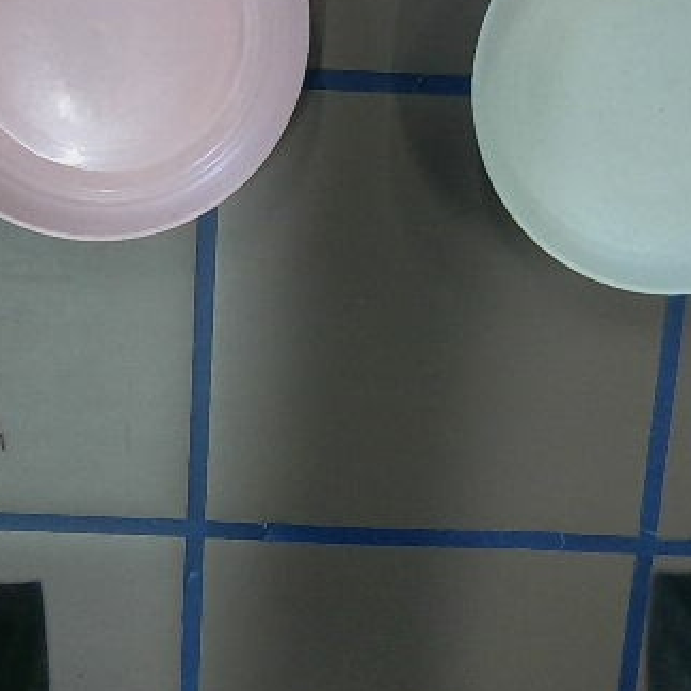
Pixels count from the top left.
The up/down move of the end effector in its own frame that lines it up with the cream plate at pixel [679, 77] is 10.1cm up.
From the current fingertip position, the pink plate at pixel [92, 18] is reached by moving 9.7cm left, 13.0cm up and 33.1cm forward.
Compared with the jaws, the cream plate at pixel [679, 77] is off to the right.
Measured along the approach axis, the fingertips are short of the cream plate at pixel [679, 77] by 33.1cm.
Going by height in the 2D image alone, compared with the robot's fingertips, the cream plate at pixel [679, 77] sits higher.
